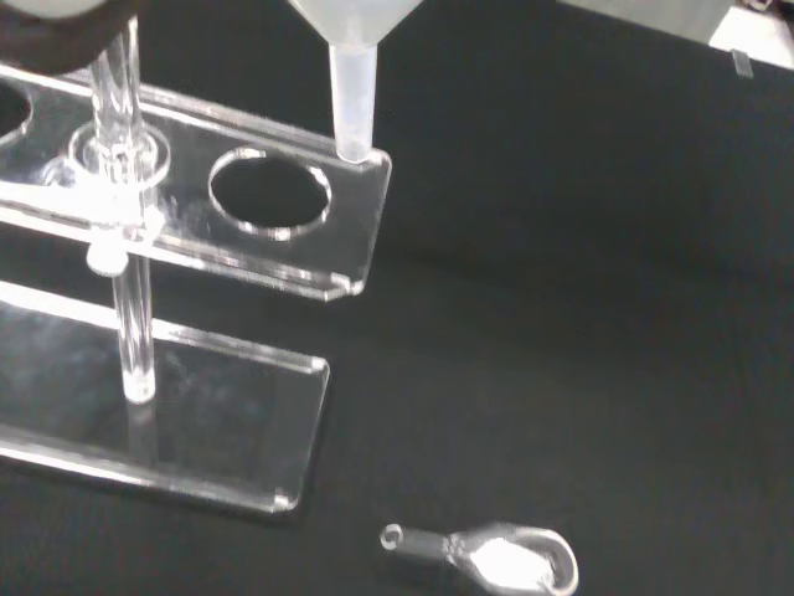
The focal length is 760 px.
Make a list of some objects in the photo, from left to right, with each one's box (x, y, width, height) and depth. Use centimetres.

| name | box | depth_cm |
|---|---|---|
| clear acrylic rack | [0, 21, 391, 493] | 27.9 |
| clear glass tube | [91, 19, 64, 385] | 27.9 |

